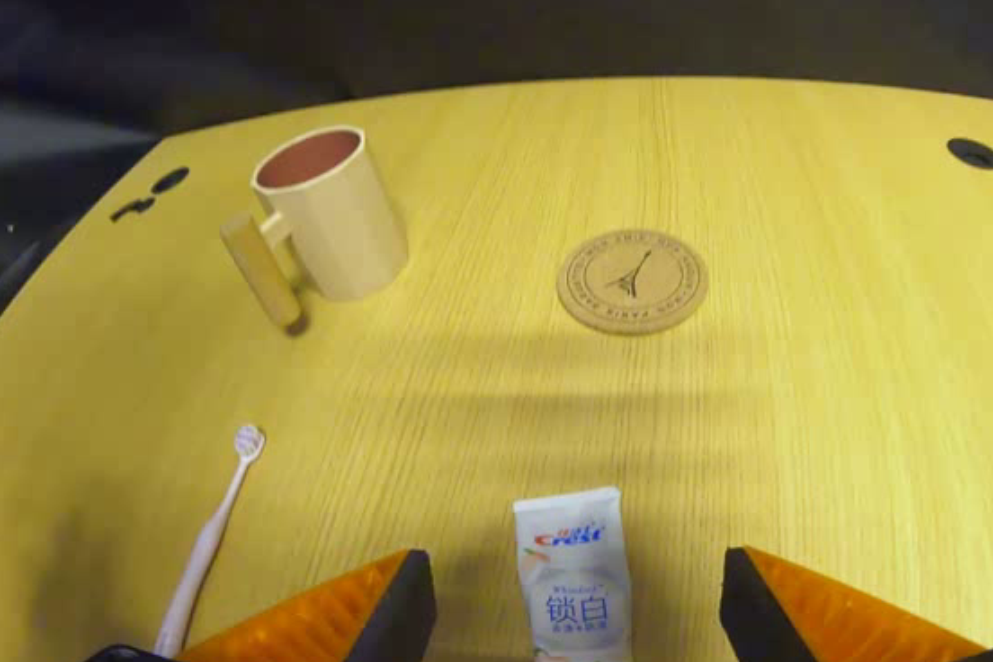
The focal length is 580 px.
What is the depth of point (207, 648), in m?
0.080
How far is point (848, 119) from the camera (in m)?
0.489
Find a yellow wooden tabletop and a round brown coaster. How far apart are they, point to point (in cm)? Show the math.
Yellow wooden tabletop: pixel (943, 405), depth ≈ 26.3 cm
Round brown coaster: pixel (632, 279), depth ≈ 36.3 cm
Difference across the image ≈ 18.2 cm
Depth difference = 36.3 − 26.3 = 10.0 cm
Total distance = √(difference across the image² + depth difference²) = √(18.2² + 10.0²) = 20.8 cm
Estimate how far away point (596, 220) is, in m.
0.417
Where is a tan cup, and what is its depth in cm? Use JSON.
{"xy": [328, 213], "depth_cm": 33.3}
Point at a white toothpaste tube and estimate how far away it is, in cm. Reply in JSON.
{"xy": [578, 648], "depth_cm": 20.0}
